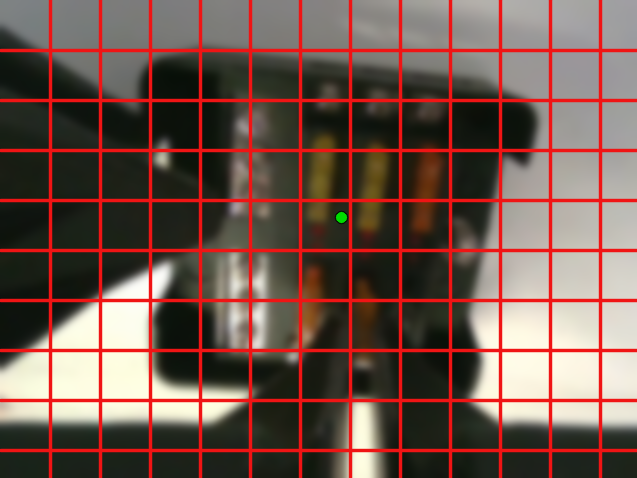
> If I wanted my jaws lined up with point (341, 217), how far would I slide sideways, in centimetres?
Left: 0.2 cm
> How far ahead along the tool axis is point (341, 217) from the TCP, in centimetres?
~1.7 cm
